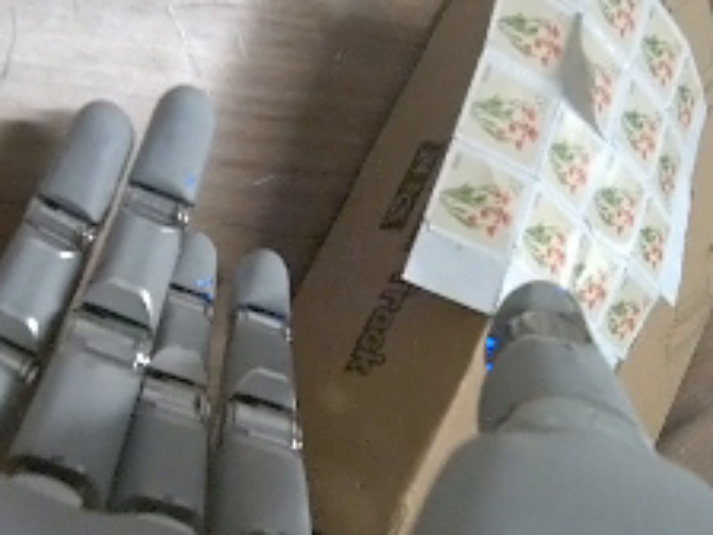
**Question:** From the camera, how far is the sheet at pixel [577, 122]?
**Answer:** 0.204 m

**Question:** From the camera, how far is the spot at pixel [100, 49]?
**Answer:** 0.172 m

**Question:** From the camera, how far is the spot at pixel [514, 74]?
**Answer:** 0.193 m

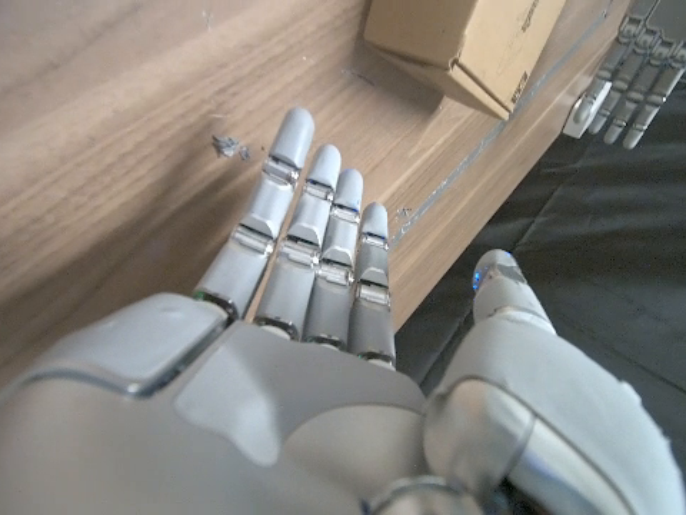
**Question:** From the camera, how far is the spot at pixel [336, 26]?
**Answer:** 0.194 m

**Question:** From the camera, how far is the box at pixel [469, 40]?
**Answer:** 0.175 m

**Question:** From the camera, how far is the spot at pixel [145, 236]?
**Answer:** 0.172 m

